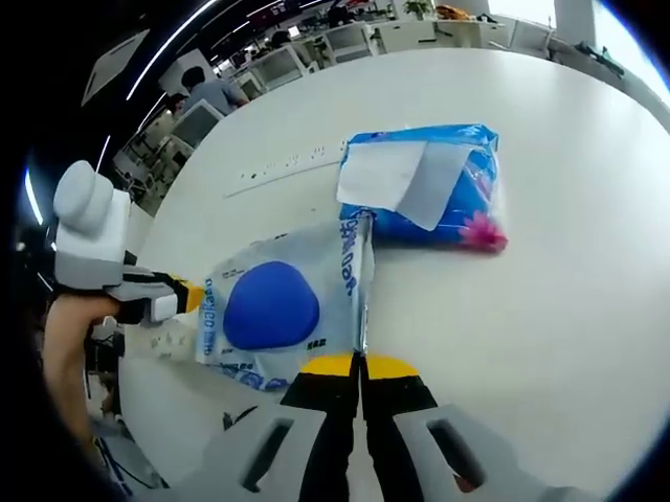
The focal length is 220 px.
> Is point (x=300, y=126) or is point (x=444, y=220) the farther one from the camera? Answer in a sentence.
Seen from the camera, of point (x=300, y=126) and point (x=444, y=220) the further one is point (x=300, y=126).
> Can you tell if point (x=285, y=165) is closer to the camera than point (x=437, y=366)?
no
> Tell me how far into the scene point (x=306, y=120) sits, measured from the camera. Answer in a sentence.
The distance from the camera to point (x=306, y=120) comes out to 35.4 centimetres.
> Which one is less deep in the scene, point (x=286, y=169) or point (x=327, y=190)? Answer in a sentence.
Of point (x=327, y=190) and point (x=286, y=169), the one nearer the lens is point (x=327, y=190).
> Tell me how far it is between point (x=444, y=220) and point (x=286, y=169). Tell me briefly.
The straight-line distance between point (x=444, y=220) and point (x=286, y=169) is 23.1 centimetres.
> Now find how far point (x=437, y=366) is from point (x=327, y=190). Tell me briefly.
Point (x=327, y=190) and point (x=437, y=366) are 20.3 centimetres apart.
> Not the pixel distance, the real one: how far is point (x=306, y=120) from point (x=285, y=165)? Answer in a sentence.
Point (x=285, y=165) lies at a distance from point (x=306, y=120) of about 13.4 centimetres.
